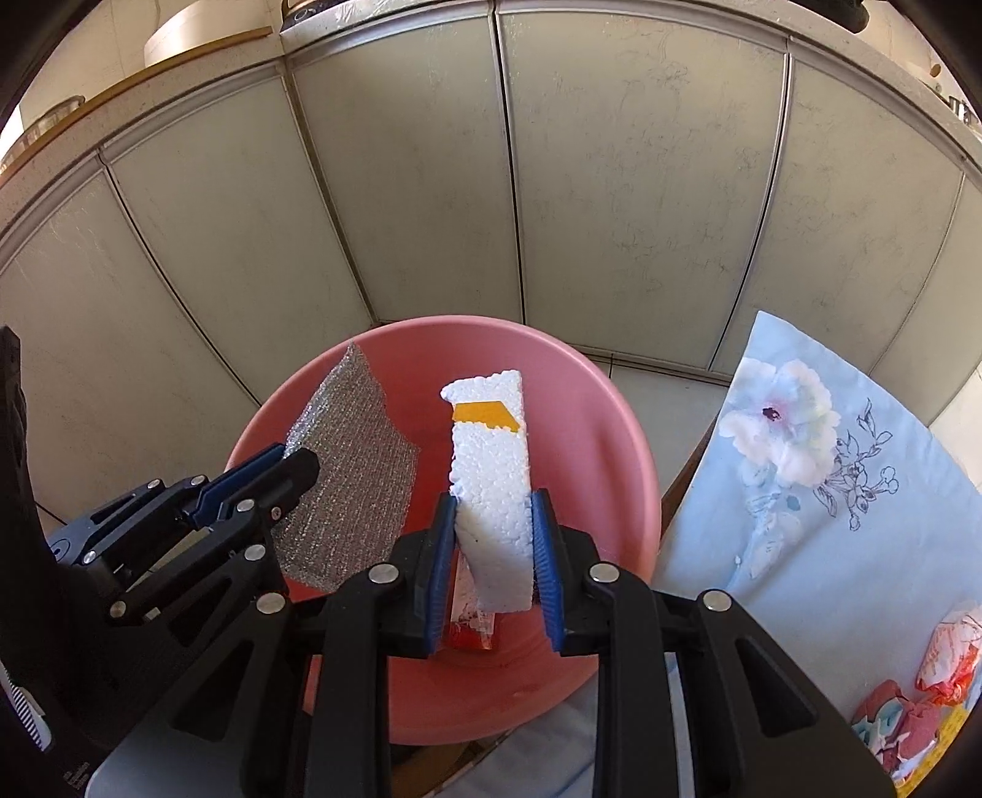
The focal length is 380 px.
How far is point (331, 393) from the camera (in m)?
0.184
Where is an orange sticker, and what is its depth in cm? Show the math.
Location: (492, 414)
Endpoints: (453, 407), (513, 417)
Size in pixels = √((513 - 453)² + (417 - 407)²) = 61 px
Actual size ≈ 2.5 cm
Depth = focal length · actual size / size in pixels = 380 · 2.5 / 61 = 15.6 cm
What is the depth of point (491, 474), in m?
0.131
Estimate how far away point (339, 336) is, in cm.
78.6
